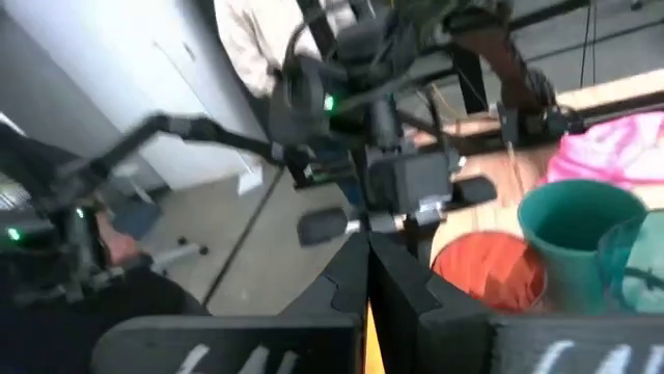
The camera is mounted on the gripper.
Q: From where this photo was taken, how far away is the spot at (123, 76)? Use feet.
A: 9.7 ft from the camera.
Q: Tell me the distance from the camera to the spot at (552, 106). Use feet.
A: Close to 2.3 ft.
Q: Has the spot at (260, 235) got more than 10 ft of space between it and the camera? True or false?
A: False.
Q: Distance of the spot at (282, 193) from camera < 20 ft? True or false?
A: True.
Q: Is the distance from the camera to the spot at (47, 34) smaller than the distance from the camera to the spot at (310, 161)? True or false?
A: False.
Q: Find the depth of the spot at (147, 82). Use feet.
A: The spot at (147, 82) sits about 9.8 ft away.
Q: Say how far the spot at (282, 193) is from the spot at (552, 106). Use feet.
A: ~7.9 ft
